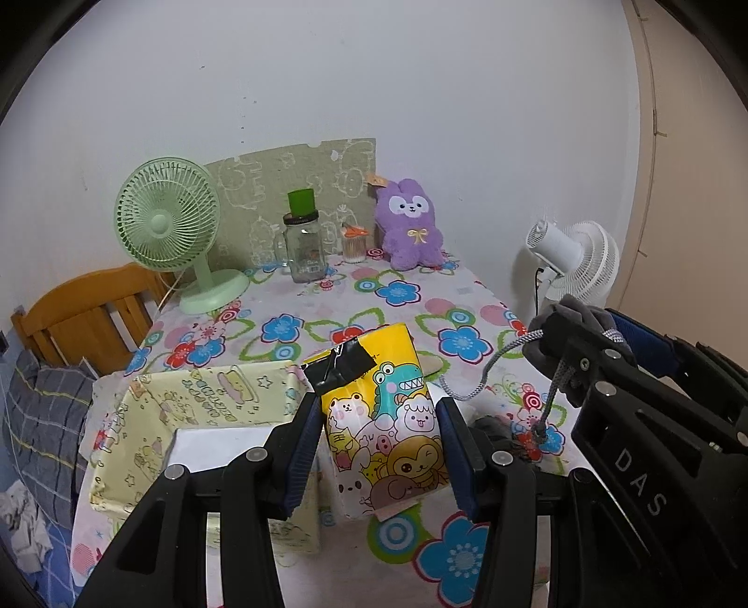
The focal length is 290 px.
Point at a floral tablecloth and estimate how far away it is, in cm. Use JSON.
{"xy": [398, 295], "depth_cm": 51.9}
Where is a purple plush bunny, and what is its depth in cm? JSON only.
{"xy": [410, 229], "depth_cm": 57.6}
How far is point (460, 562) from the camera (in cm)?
17.5
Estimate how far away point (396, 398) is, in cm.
10.9
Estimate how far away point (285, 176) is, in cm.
56.8
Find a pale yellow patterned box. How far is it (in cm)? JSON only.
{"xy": [187, 402], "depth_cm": 24.9}
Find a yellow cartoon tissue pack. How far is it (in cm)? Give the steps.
Pixel: (379, 416)
Opposite edges: (326, 435), (435, 410)
Size in pixels = √((435 − 326)² + (435 − 410)²) = 112 px
True size ≈ 4.4 cm
Depth = focal length × true size ÷ size in pixels = 290 × 4.4 ÷ 112 = 11.4 cm
